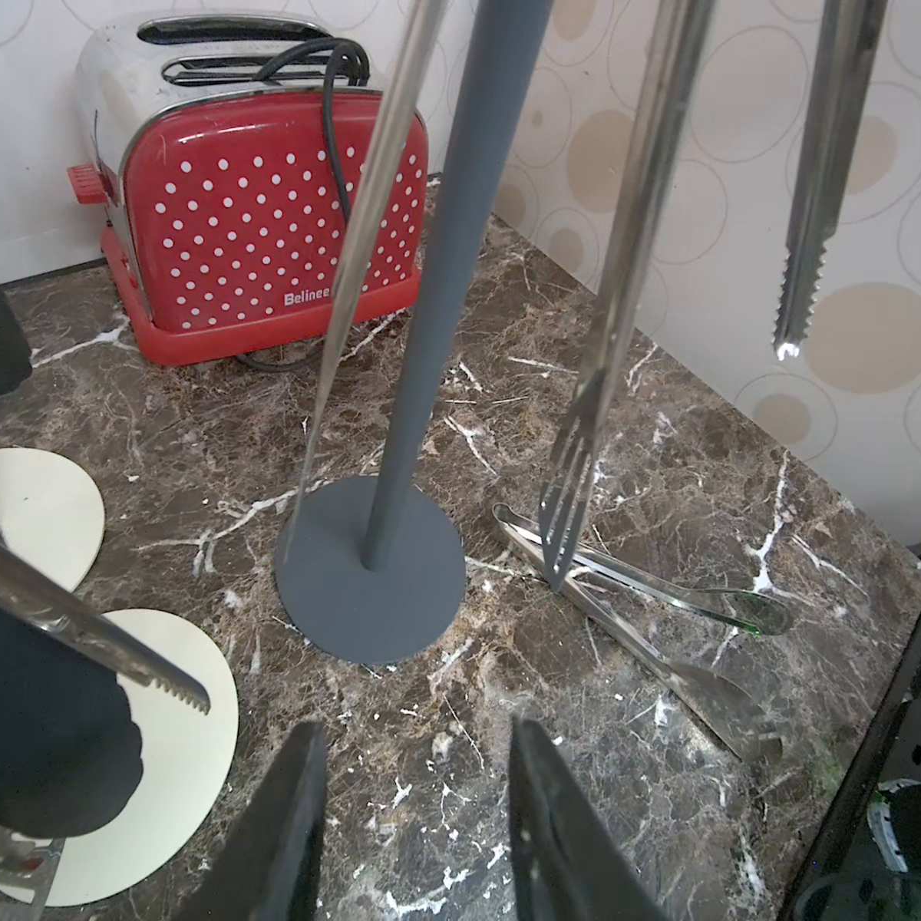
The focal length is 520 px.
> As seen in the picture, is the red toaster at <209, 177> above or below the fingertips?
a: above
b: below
a
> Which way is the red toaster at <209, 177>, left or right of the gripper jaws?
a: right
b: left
b
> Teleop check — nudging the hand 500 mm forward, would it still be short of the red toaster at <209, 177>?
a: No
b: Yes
a
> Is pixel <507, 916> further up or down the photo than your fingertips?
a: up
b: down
b
